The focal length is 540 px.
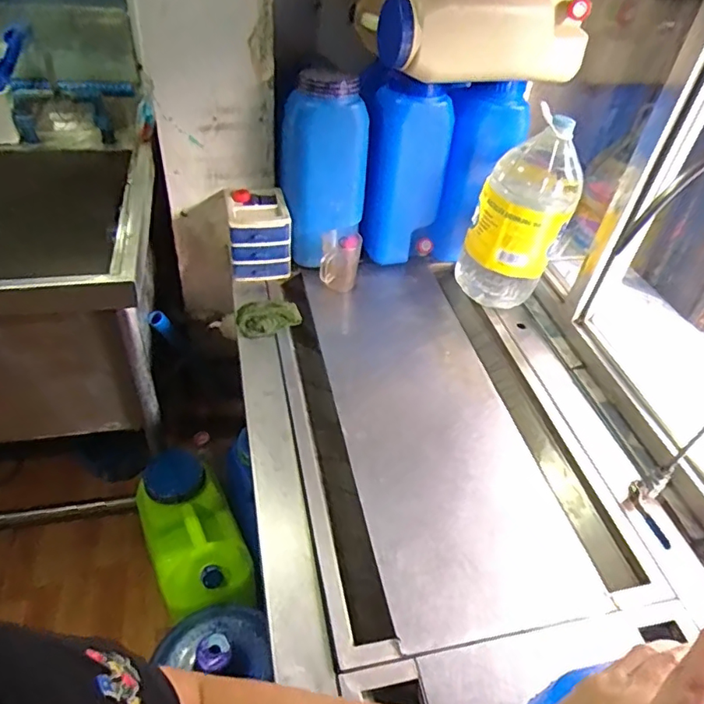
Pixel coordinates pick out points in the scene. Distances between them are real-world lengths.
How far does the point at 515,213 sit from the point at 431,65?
1.063 ft

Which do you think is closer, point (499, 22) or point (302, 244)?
point (499, 22)

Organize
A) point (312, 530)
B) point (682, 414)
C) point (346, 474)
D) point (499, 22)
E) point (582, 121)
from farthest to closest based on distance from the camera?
point (582, 121)
point (682, 414)
point (499, 22)
point (346, 474)
point (312, 530)

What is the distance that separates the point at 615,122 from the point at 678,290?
50.1 cm

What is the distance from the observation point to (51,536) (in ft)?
4.474

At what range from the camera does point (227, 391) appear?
1.534 meters

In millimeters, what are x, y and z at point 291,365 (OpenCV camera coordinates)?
(-121, 27, 1076)

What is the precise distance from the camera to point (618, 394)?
1048mm

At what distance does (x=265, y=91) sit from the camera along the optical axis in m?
1.077

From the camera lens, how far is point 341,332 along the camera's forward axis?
1196 mm

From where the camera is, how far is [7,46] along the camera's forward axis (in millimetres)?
1246

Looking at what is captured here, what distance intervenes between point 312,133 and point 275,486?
718 mm

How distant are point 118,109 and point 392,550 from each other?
1.167 m

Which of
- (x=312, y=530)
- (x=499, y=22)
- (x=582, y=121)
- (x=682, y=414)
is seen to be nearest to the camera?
(x=312, y=530)

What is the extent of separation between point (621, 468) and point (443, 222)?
2.140 feet

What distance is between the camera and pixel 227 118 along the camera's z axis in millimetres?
1168

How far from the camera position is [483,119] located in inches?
44.62

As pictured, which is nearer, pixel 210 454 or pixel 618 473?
pixel 618 473

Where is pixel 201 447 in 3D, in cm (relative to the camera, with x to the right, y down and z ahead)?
(-36.3, 23.0, 129.1)

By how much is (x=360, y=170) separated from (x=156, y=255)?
0.536 meters

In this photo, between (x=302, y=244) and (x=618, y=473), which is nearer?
(x=618, y=473)

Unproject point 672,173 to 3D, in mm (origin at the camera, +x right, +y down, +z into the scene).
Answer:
(565, -315, 945)

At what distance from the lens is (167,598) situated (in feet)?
3.175
